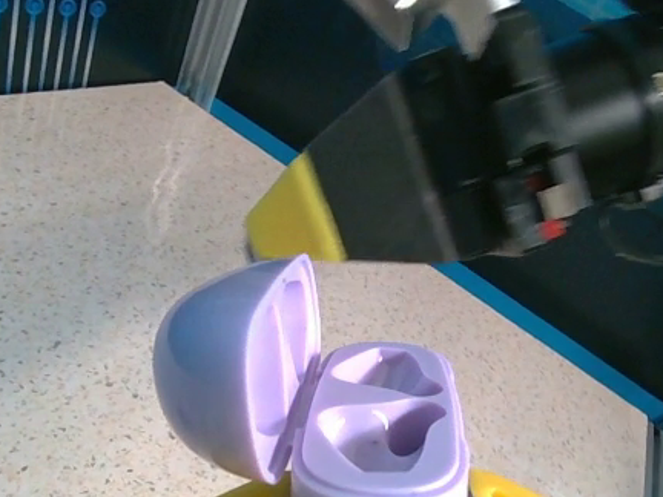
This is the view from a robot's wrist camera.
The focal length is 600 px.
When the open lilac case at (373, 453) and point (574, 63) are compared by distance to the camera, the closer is the open lilac case at (373, 453).
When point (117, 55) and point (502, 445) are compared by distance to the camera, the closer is point (502, 445).
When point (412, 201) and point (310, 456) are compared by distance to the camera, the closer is point (310, 456).
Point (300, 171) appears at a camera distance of 18.3 cm.
